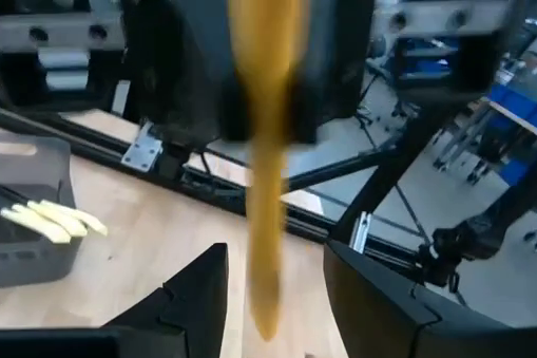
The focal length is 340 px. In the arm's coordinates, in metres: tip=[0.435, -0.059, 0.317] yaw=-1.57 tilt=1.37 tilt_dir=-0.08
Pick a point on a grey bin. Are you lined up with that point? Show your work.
Grey bin: at (1, 259)
Going straight down, the gripper lands: below the image
Error right in the image ≈ -0.168 m
Error up in the image ≈ 0.168 m
Image right, in the arm's axes = (cos(yaw), sin(yaw)) = (cos(-1.57), sin(-1.57)) = (0.001, -1.000)
Image up, in the arm's axes = (-sin(yaw), cos(yaw)) = (1.000, 0.001)
Move = error right × image right + error up × image up = -0.168 × (0.001, -1.000) + 0.168 × (1.000, 0.001) = (0.168, 0.168) m
Goal = tip + move = (0.435, -0.059) + (0.168, 0.168) = (0.603, 0.109) m
Distance to move = √(0.168² + 0.168²) = 0.238 m
Lined up (within 0.02 m)? 0.238 ≥ 0.02, so no
